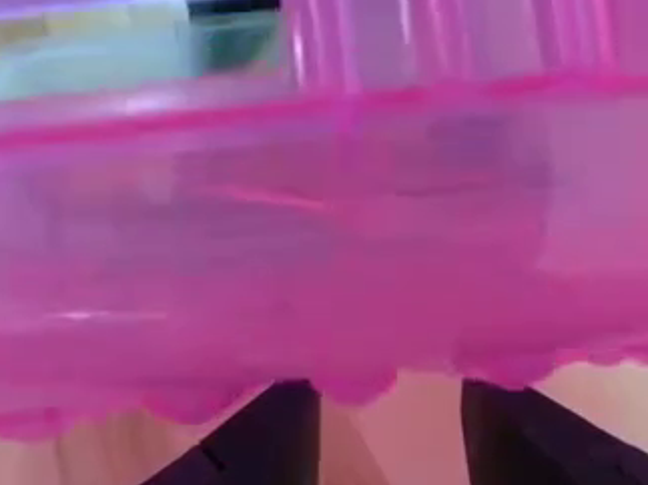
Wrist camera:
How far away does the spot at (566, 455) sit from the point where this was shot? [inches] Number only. 2.8
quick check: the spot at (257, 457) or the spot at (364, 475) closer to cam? spot at (257, 457)
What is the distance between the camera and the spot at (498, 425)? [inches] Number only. 3.3
